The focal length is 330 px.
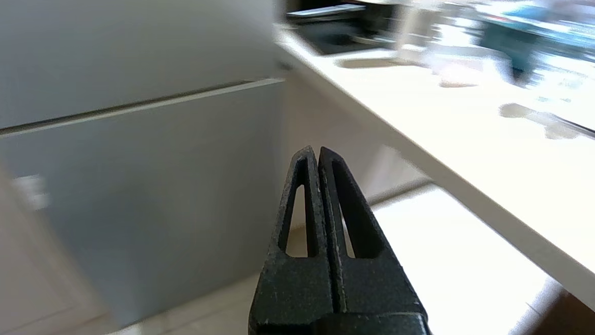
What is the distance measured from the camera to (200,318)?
1149mm

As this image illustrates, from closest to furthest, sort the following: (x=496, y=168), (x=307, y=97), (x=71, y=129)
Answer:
(x=496, y=168) < (x=71, y=129) < (x=307, y=97)

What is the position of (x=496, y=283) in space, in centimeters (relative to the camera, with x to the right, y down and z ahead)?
(78.3, 45.6, 130.4)

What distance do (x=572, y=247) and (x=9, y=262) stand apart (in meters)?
1.191

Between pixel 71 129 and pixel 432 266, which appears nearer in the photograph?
pixel 71 129

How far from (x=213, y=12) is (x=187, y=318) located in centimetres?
100.6

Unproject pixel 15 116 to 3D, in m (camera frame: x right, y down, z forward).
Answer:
(-0.527, -0.096, 0.591)

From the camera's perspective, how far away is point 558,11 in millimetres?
685

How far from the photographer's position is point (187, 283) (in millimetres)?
1119

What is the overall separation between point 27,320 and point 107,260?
408 millimetres

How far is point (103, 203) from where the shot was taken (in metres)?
0.782

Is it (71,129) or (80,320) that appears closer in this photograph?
(71,129)

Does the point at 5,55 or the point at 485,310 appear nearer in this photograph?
the point at 5,55

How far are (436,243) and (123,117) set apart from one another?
51.11 inches

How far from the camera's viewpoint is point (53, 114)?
0.620m

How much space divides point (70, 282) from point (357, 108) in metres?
1.005

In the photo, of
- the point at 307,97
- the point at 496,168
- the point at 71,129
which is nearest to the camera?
the point at 496,168

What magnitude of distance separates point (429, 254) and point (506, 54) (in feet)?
3.009

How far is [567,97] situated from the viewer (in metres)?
0.568

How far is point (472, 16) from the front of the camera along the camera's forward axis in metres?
0.718

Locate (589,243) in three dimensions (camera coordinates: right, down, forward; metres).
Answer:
(0.315, 0.083, 0.360)

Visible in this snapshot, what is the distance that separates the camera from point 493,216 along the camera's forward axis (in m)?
0.415

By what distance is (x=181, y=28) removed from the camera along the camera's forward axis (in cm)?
63.9
